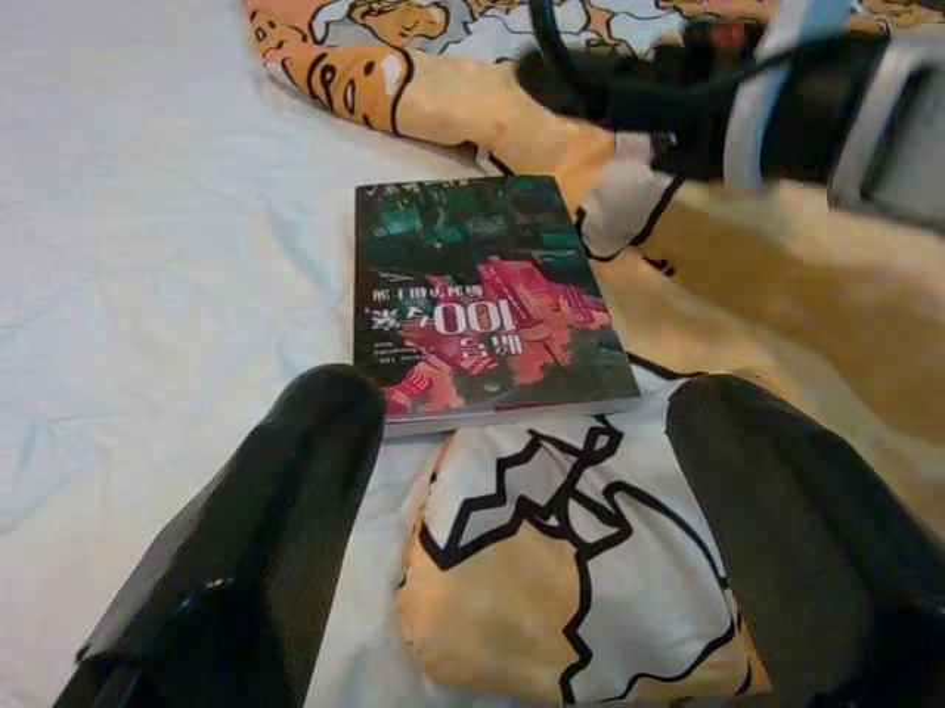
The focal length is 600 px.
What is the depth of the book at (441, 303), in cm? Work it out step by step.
Real size: about 13.5 cm
Edges: (355, 313), (597, 287)
Apparent size = sqrt((597 - 355)^2 + (313 - 287)^2) = 243 px
Distance = focal length * real size / apparent size = 600 * 13.5 / 243 = 33.3 cm
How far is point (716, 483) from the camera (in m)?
0.090
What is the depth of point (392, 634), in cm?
24.9
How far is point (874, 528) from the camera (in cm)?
6.2
